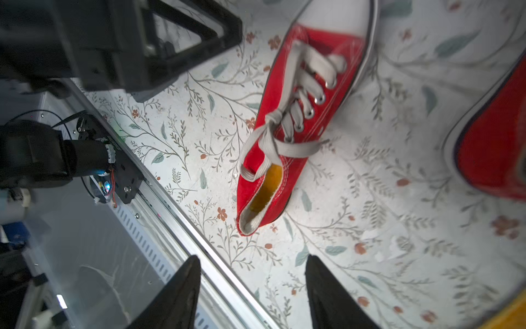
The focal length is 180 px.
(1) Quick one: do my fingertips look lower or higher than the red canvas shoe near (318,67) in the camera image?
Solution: Lower
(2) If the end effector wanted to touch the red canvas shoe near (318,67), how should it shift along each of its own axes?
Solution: 2 inches right, then 3 inches up, then 4 inches forward
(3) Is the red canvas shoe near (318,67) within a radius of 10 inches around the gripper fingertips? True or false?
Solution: True
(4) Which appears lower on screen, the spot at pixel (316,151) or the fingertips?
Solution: The fingertips
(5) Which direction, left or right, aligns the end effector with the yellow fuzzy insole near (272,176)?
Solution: Right
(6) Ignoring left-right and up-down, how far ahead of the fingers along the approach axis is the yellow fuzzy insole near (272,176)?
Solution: 4 inches
